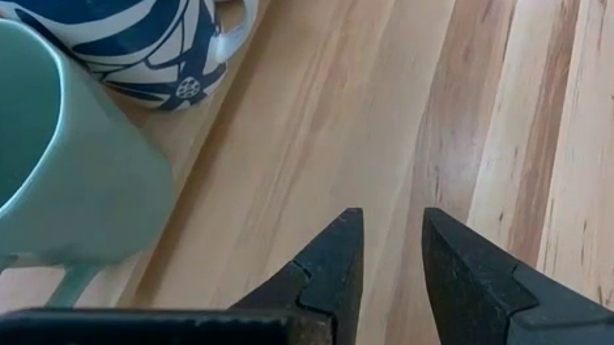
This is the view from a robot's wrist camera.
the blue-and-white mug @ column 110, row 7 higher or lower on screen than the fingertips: higher
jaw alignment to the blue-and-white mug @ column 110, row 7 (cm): 10 left / 5 up
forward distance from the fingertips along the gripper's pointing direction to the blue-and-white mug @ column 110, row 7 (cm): 7
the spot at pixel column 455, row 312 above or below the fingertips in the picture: below
